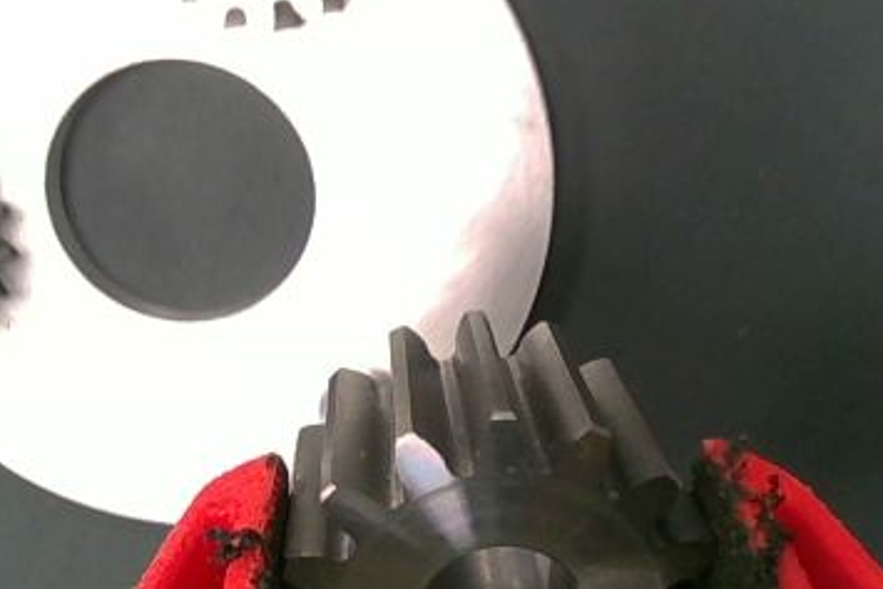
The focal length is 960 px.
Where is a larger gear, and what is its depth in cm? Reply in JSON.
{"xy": [496, 528], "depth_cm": 8.3}
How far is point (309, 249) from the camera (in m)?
0.18
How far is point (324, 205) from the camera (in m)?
0.18
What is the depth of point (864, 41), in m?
0.18
